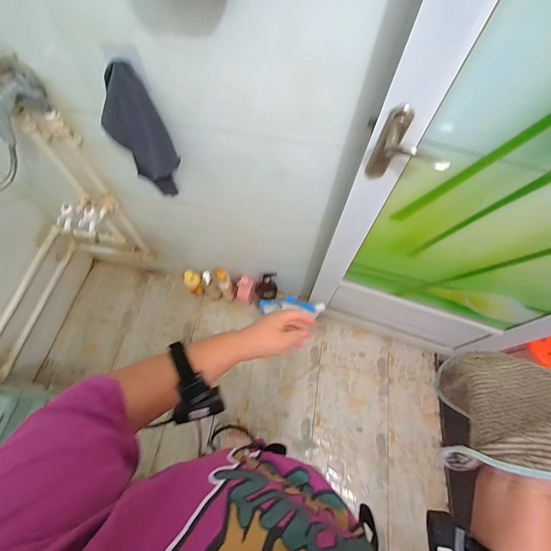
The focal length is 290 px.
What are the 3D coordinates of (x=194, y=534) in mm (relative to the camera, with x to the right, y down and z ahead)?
(-58, 185, 211)

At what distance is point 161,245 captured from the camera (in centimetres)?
123.2

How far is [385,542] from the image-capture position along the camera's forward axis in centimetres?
105.6

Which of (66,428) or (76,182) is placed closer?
(66,428)

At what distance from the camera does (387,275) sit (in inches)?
37.77

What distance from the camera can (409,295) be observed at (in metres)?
0.974

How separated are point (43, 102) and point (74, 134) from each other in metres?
0.107

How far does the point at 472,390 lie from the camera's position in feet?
1.305

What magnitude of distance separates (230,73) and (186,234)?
71.7 cm

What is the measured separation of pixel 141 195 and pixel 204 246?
33.5cm

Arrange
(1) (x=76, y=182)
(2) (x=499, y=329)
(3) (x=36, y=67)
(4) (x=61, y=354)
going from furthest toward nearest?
1. (4) (x=61, y=354)
2. (2) (x=499, y=329)
3. (1) (x=76, y=182)
4. (3) (x=36, y=67)

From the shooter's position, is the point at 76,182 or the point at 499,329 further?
the point at 499,329

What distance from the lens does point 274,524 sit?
242mm

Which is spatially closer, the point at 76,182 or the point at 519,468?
the point at 519,468

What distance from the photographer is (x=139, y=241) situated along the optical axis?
119.5 centimetres

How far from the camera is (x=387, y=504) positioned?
43.19 inches

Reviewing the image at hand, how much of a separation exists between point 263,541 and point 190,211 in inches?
40.56

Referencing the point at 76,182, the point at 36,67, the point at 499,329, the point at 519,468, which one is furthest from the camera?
the point at 499,329

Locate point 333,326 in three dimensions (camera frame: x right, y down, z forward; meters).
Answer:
(0.275, 0.241, 1.378)

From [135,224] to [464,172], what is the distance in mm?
1079

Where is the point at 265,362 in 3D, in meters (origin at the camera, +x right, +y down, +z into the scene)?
(-0.047, 0.388, 1.301)

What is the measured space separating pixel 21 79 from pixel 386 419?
1.552 m

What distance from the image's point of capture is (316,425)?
1217 millimetres
